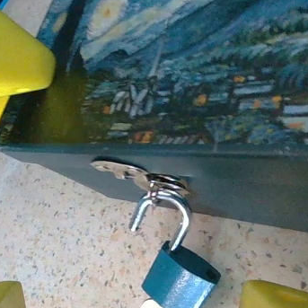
Q: Still short of the hasp seen at <118, 168> after the jaws advance 7.7 centimeters straight ahead? Write 1 for yes and 0 for no.
A: 0
Q: Sideways move to line up with the hasp seen at <118, 168>, please. [centimetres]
A: 0.4 to the left
Q: Report the hasp seen at <118, 168>'s offset above or below the gripper's aim line in the gripper frame. [centimetres]
A: 2.3 up
